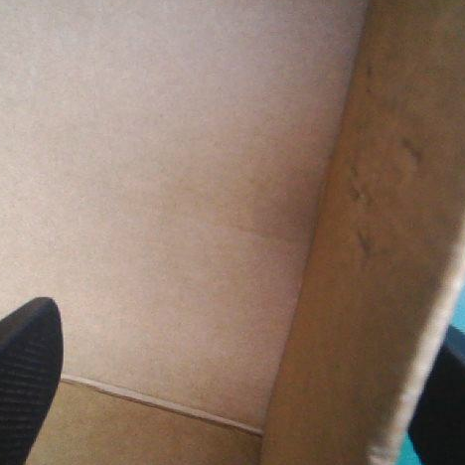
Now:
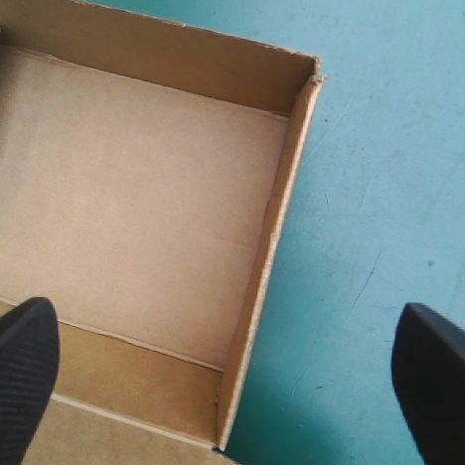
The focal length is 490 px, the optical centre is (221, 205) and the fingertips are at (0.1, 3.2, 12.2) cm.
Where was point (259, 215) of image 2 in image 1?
[312, 184]
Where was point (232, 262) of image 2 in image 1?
[262, 270]
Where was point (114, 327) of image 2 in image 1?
[79, 368]
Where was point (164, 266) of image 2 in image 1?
[144, 278]
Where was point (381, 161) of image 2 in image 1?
out of view
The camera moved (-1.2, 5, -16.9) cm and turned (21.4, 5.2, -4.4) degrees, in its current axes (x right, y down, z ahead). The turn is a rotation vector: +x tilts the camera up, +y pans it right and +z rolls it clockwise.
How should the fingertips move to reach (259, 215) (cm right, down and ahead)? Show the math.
In image 1: (312, 184)
Lens distortion: small
Without the rotation = (312, 184) rotated by (-21.4, -5.2, 4.4) degrees = (264, 378)
Parallax in y = 378 - 215 = 163 px
Pixels from centre = 378 - 205 = 173 px
Depth = (focal length * move down - pixels from centre * move ahead) / parallax = (490 * 5 - 173 * (-16.9)) / 163 = (2450 - (-2923.7)) / 163 = 5373.7 / 163 = 33.0 cm
Right of the camera = (x - centre x) * depth / focal length = (259 - 221) * 33.0 / 490 = 2.6 cm
Down from the camera = (y - centre y) * depth / focal length = (215 - 205) * 33.0 / 490 = 0.7 cm
From the fingertips = (right, down, depth) - fingertips = (2.6, 0.7, 33.0) - (0.1, 3.2, 12.2) = (2.5, -2.5, 20.8) cm
Would closing now pinch that exact spot? no
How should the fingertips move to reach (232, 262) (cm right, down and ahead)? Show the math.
In image 1: (262, 270)
Lens distortion: small
Without the rotation = (262, 270) rotated by (-21.4, -5.2, 4.4) degrees = (206, 477)
Parallax in y = 477 - 262 = 215 px
Pixels from centre = 477 - 205 = 272 px
Depth = (focal length * move down - pixels from centre * move ahead) / parallax = (490 * 5 - 272 * (-16.9)) / 215 = (2450 - (-4596.8)) / 215 = 7046.8 / 215 = 32.8 cm
Right of the camera = (x - centre x) * depth / focal length = (232 - 221) * 32.8 / 490 = 0.7 cm
Down from the camera = (y - centre y) * depth / focal length = (262 - 205) * 32.8 / 490 = 3.8 cm
From the fingertips = (right, down, depth) - fingertips = (0.7, 3.8, 32.8) - (0.1, 3.2, 12.2) = (0.6, 0.6, 20.6) cm
Would closing now pinch that exact spot? no
